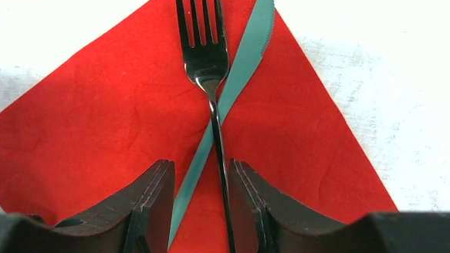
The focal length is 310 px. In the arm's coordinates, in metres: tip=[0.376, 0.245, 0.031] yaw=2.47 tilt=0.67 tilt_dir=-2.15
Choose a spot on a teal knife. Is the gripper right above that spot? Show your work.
Teal knife: at (255, 40)
Spot straight below the gripper: (199, 149)
Error right in the image ≈ 0.029 m
Error up in the image ≈ 0.060 m
Image right, in the arm's axes = (cos(yaw), sin(yaw)) = (cos(2.47), sin(2.47)) = (-0.783, 0.622)
Image up, in the arm's axes = (-sin(yaw), cos(yaw)) = (-0.622, -0.783)
Move = error right * image right + error up * image up = 0.029 * (-0.783, 0.622) + 0.060 * (-0.622, -0.783) = (-0.060, -0.029) m
New position = tip + move = (0.376, 0.245) + (-0.060, -0.029) = (0.316, 0.216) m
Length of the move = sqrt((-0.060)^2 + (-0.029)^2) = 0.067 m
Lined up (within 0.02 m)? 0.067 >= 0.02, so no
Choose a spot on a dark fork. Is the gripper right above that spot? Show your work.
Dark fork: at (205, 59)
Spot straight below the gripper: (199, 149)
Error right in the image ≈ 0.003 m
Error up in the image ≈ 0.049 m
Image right, in the arm's axes = (cos(yaw), sin(yaw)) = (cos(2.47), sin(2.47)) = (-0.783, 0.622)
Image up, in the arm's axes = (-sin(yaw), cos(yaw)) = (-0.622, -0.783)
Move = error right * image right + error up * image up = 0.003 * (-0.783, 0.622) + 0.049 * (-0.622, -0.783) = (-0.033, -0.037) m
New position = tip + move = (0.376, 0.245) + (-0.033, -0.037) = (0.343, 0.208) m
Length of the move = sqrt((-0.033)^2 + (-0.037)^2) = 0.050 m
Lined up (within 0.02 m)? 0.050 >= 0.02, so no
